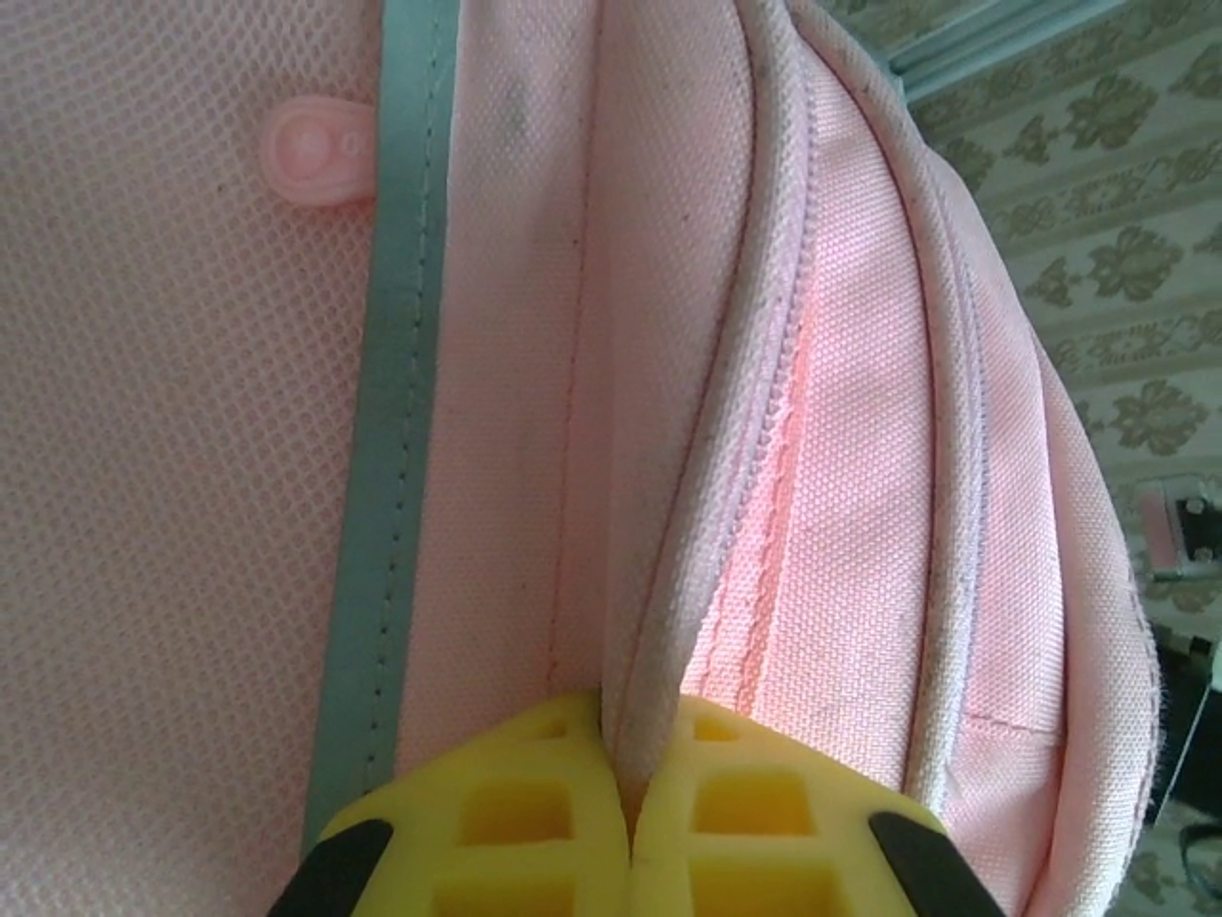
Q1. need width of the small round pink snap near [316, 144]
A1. 15 mm

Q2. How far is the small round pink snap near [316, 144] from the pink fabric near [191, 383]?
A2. 35 mm

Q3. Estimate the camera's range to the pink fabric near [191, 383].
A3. 98 mm

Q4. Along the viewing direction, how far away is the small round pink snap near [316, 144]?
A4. 95 mm

